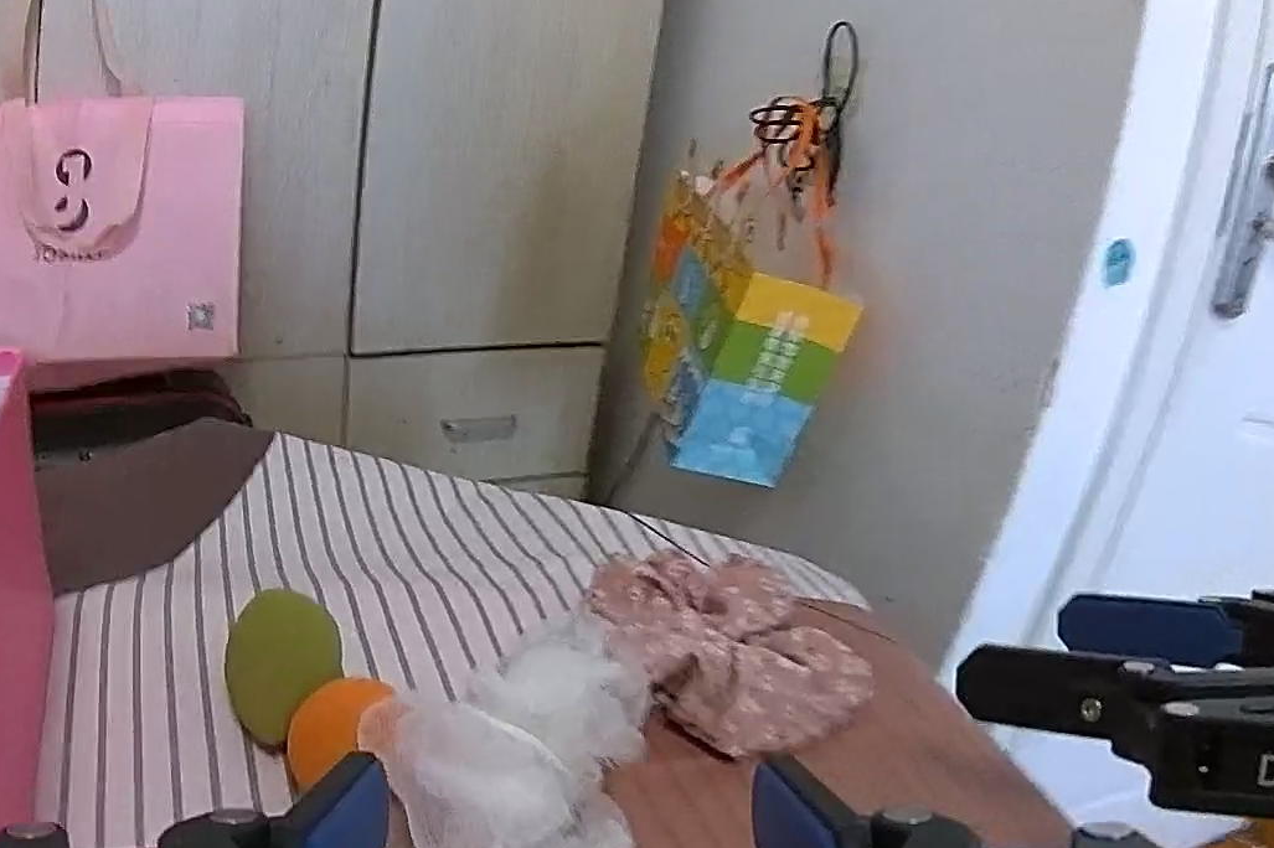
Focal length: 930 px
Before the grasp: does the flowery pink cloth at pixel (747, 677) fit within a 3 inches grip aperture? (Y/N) N
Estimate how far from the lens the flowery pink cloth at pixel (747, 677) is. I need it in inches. The depth is 12.5 inches.
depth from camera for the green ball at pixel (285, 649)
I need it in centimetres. I'd estimate 28.5 centimetres.
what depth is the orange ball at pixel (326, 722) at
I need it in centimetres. It's 25.3 centimetres away.
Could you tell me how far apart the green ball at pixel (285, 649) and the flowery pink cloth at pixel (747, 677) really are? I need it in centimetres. It's about 15.7 centimetres.
